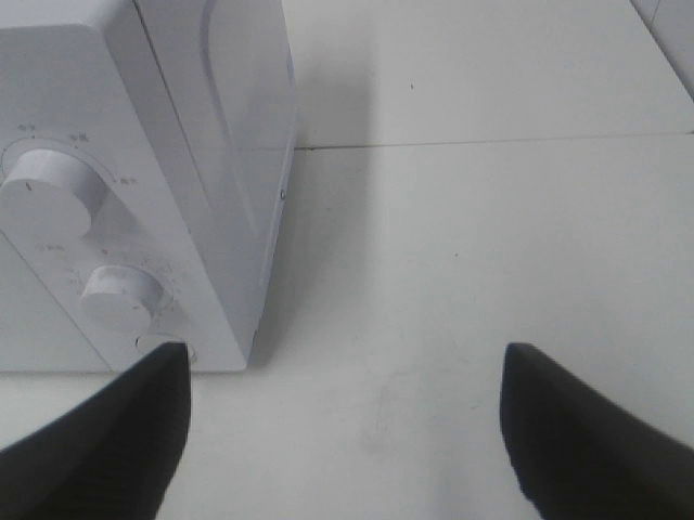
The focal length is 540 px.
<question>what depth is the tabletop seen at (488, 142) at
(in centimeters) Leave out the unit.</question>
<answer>53.1</answer>
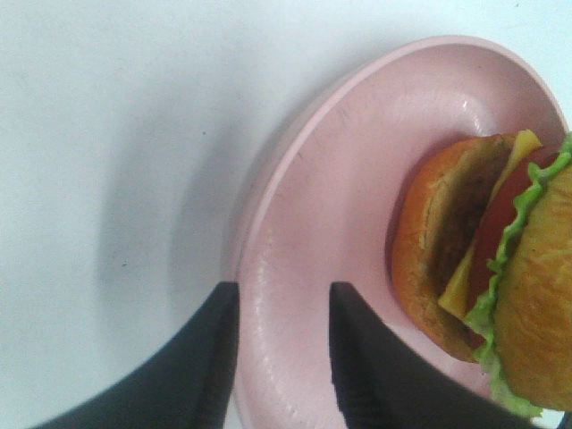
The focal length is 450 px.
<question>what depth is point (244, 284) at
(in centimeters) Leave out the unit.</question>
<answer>16.2</answer>
